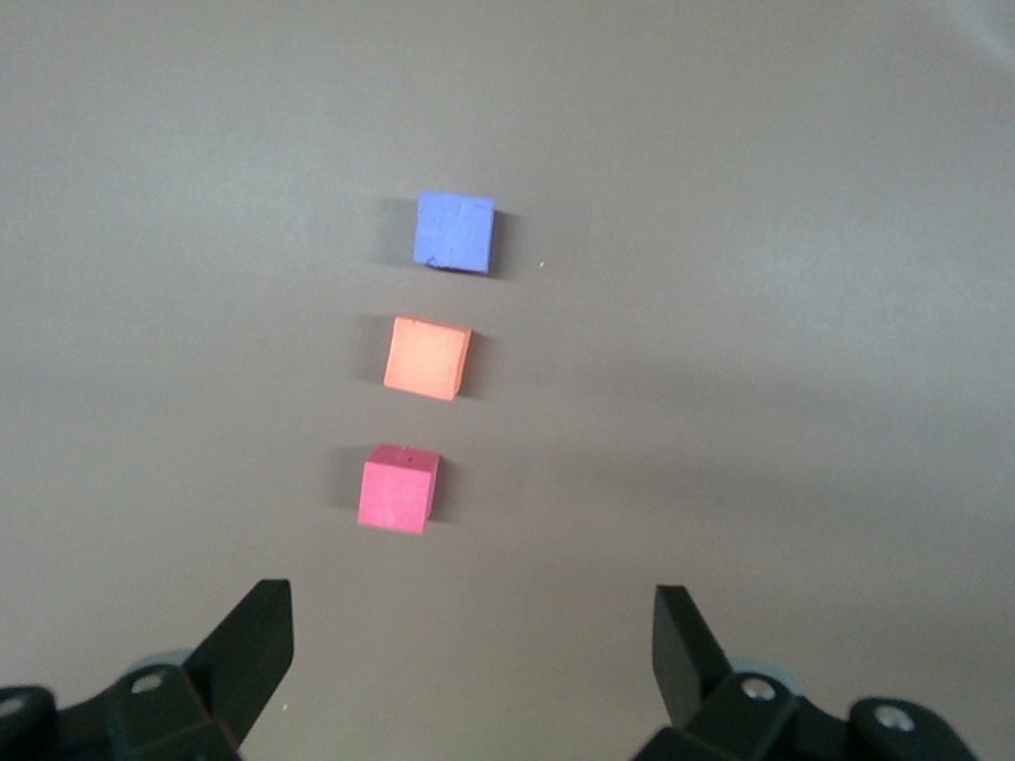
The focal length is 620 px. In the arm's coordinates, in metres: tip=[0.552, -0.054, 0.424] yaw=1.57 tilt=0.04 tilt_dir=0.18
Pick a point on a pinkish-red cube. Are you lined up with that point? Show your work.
Pinkish-red cube: pixel (398, 490)
Where the gripper would land: (499, 396)
Offset right in the image ≈ -0.091 m
Offset up in the image ≈ -0.076 m
Image right, in the arm's axes = (cos(yaw), sin(yaw)) = (cos(1.57), sin(1.57)) = (0.001, 1.000)
Image up, in the arm's axes = (-sin(yaw), cos(yaw)) = (-1.000, 0.001)
Move = offset right × image right + offset up × image up = -0.091 × (0.001, 1.000) + (-0.076) × (-1.000, 0.001) = (0.076, -0.091) m
New position = tip + move = (0.552, -0.054) + (0.076, -0.091) = (0.628, -0.145) m
Length of the move = √(0.076² + (-0.091)²) = 0.119 m
Lined up (within 0.02 m)? 0.119 ≥ 0.02, so no
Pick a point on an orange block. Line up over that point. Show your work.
Orange block: pixel (425, 357)
Where the gripper would land: (499, 396)
Offset right in the image ≈ -0.062 m
Offset up in the image ≈ 0.043 m
Image right, in the arm's axes = (cos(yaw), sin(yaw)) = (cos(1.57), sin(1.57)) = (0.001, 1.000)
Image up, in the arm's axes = (-sin(yaw), cos(yaw)) = (-1.000, 0.001)
Move = offset right × image right + offset up × image up = -0.062 × (0.001, 1.000) + 0.043 × (-1.000, 0.001) = (-0.043, -0.062) m
New position = tip + move = (0.552, -0.054) + (-0.043, -0.062) = (0.509, -0.116) m
Length of the move = √((-0.043)² + (-0.062)²) = 0.075 m
Lined up before moving (within 0.02 m)? 0.075 ≥ 0.02, so no
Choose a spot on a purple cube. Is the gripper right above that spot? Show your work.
Purple cube: pixel (455, 233)
Where the gripper would land: (499, 396)
Offset right in the image ≈ -0.033 m
Offset up in the image ≈ 0.146 m
Image right, in the arm's axes = (cos(yaw), sin(yaw)) = (cos(1.57), sin(1.57)) = (0.001, 1.000)
Image up, in the arm's axes = (-sin(yaw), cos(yaw)) = (-1.000, 0.001)
Move = offset right × image right + offset up × image up = -0.033 × (0.001, 1.000) + 0.146 × (-1.000, 0.001) = (-0.146, -0.033) m
New position = tip + move = (0.552, -0.054) + (-0.146, -0.033) = (0.406, -0.087) m
Length of the move = √((-0.146)² + (-0.033)²) = 0.150 m
Lined up (within 0.02 m)? 0.150 ≥ 0.02, so no
